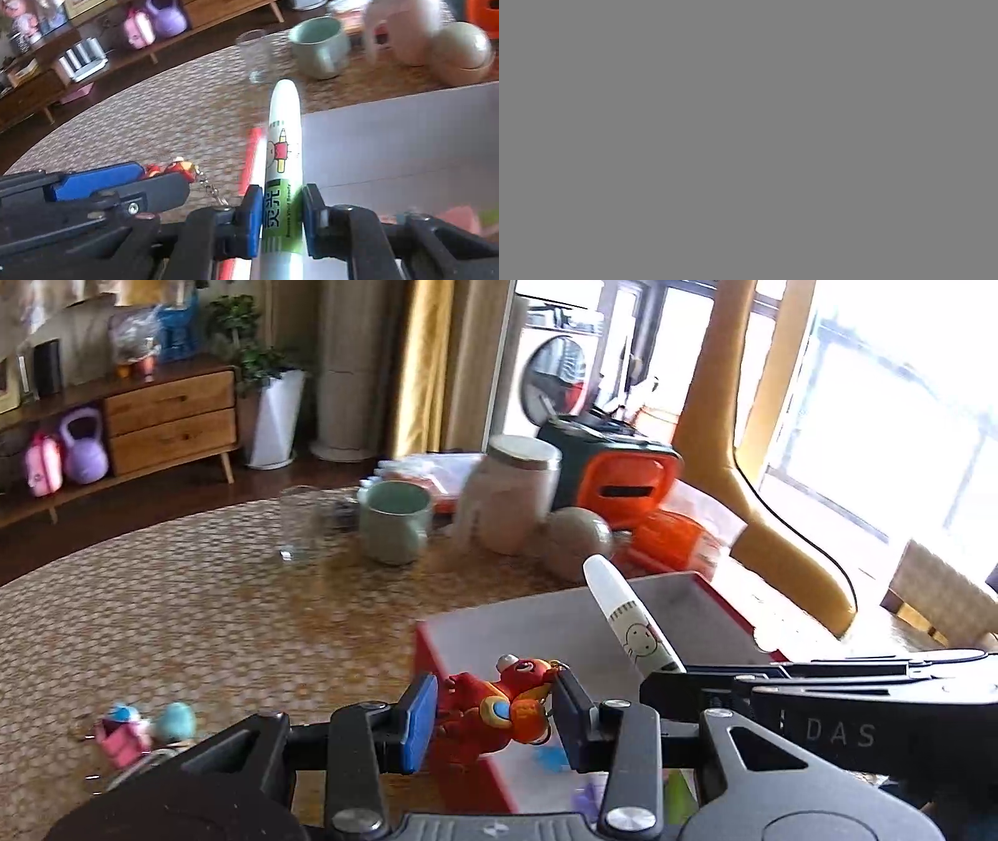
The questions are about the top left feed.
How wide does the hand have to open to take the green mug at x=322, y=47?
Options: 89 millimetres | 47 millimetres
89 millimetres
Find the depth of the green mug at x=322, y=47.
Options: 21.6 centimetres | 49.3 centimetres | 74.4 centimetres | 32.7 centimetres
49.3 centimetres
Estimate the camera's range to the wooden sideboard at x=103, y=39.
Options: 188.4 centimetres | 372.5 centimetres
188.4 centimetres
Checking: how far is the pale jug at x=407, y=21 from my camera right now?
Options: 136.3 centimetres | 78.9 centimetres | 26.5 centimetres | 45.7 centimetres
45.7 centimetres
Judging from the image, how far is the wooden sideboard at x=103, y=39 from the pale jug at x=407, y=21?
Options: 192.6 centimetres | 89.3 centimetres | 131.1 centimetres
192.6 centimetres
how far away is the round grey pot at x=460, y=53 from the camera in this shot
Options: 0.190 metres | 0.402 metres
0.402 metres
